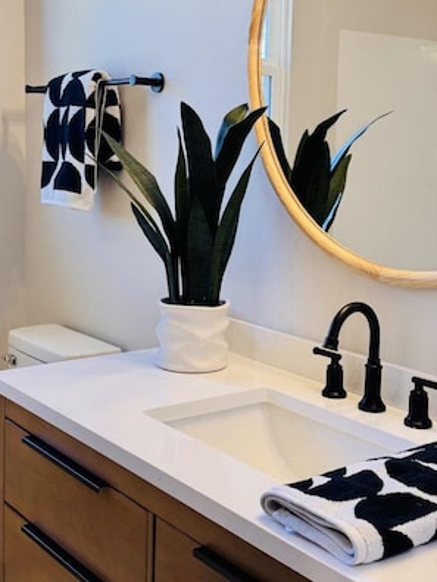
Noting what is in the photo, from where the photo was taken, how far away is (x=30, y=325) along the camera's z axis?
10.1 ft

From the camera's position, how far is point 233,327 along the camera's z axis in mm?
2136

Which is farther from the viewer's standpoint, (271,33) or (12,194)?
(12,194)

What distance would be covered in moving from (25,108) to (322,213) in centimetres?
150

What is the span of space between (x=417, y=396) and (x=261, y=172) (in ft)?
2.20

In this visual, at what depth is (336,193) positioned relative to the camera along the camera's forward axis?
184 centimetres

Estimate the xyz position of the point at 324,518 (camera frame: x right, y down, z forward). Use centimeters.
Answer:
(13, 28, 110)

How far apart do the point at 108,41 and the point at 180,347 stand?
3.49 feet

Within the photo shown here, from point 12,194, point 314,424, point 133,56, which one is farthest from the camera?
point 12,194

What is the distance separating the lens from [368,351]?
1.79 m

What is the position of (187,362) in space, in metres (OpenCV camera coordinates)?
(-0.07, 0.16, 1.94)

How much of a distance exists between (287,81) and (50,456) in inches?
37.3

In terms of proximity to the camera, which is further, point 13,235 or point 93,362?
point 13,235

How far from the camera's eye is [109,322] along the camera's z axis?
262 centimetres

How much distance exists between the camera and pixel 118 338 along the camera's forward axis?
259 centimetres

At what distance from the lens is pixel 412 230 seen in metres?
1.69

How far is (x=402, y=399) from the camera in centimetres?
173

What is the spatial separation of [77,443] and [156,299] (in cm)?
83

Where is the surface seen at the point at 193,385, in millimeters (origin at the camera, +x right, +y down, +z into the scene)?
(-53, 198, 1858)

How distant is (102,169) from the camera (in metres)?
2.50

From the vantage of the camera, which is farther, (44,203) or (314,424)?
(44,203)

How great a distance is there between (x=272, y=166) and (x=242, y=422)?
578mm

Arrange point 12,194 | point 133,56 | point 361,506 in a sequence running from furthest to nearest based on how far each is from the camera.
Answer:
point 12,194, point 133,56, point 361,506
